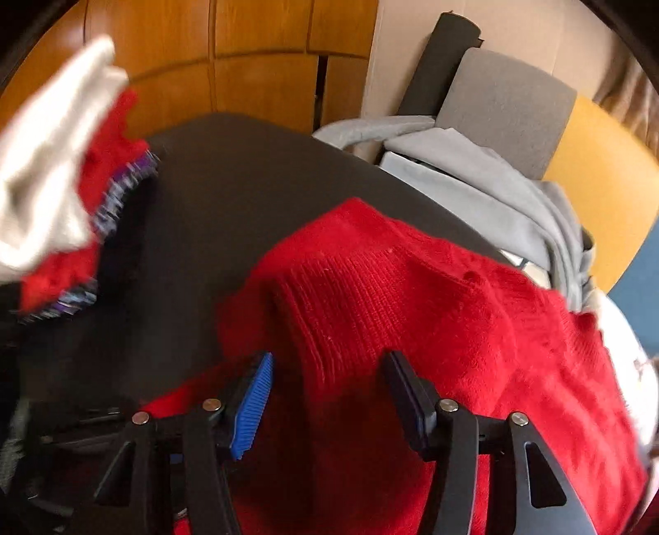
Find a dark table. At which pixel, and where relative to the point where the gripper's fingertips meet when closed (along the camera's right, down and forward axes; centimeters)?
(214, 197), offset (-14.7, -15.2, 15.6)

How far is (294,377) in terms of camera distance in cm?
12.8

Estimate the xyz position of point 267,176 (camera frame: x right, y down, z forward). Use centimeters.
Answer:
(-8.7, -15.7, 32.3)

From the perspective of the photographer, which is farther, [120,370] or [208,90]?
[208,90]

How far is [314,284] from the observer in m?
0.151

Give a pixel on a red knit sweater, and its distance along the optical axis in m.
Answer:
(433, 312), 0.137 m

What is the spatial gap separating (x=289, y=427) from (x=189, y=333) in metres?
0.113

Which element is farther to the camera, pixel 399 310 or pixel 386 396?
pixel 399 310

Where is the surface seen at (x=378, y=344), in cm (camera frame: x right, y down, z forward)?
(2.5, 2.8, 12.5)

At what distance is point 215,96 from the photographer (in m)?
0.577

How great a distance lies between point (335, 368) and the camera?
12.0 cm

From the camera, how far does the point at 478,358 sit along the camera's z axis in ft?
0.365

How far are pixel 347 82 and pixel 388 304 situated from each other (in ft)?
3.926

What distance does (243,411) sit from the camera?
74 mm

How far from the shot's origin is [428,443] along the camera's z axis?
6.2cm

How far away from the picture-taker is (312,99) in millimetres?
807

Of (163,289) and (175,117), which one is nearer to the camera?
(163,289)

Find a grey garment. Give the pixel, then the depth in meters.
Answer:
(486, 181), 0.452 meters

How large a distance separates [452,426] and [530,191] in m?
0.653

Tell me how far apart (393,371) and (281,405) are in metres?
0.063
